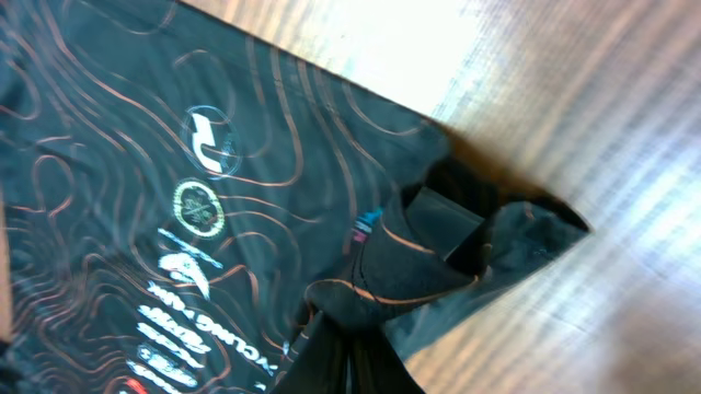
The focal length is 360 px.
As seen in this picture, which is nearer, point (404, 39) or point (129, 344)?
point (404, 39)

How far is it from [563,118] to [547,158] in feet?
0.059

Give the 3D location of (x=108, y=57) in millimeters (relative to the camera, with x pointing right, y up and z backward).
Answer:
(-154, 89, -227)

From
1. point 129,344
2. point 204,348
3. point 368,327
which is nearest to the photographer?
point 368,327

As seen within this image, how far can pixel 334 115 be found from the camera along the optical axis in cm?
18.7

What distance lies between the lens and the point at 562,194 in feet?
0.532

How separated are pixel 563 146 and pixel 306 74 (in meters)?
0.128

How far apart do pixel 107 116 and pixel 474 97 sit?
240mm

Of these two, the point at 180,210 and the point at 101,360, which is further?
the point at 101,360

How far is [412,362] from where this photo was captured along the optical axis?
0.225 metres

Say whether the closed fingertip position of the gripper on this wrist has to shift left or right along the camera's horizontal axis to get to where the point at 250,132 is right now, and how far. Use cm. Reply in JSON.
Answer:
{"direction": "left", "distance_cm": 5.7}

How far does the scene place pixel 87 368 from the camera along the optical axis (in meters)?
0.381

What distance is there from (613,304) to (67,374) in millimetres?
529

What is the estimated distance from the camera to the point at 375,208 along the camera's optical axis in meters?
0.197

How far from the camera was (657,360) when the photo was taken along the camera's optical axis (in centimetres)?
17.2

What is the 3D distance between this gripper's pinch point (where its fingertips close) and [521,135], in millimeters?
120

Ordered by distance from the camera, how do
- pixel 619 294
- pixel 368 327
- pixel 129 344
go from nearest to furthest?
pixel 368 327, pixel 619 294, pixel 129 344

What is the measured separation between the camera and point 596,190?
0.157 metres

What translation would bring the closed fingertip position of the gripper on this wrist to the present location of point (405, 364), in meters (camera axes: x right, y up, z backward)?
(0.038, -0.074, -0.133)

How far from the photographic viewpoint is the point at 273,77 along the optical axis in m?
0.192

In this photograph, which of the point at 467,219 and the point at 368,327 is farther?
the point at 467,219

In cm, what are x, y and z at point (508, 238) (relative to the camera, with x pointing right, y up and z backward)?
(7.7, -2.0, -17.0)

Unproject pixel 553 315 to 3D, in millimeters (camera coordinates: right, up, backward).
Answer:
(107, -62, -183)

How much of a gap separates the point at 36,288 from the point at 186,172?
10.53 inches

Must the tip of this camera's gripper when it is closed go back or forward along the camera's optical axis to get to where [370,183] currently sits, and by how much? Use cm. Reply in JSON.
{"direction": "forward", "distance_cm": 9.8}

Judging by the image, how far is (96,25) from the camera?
8.72 inches

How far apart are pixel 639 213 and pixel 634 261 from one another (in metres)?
0.023
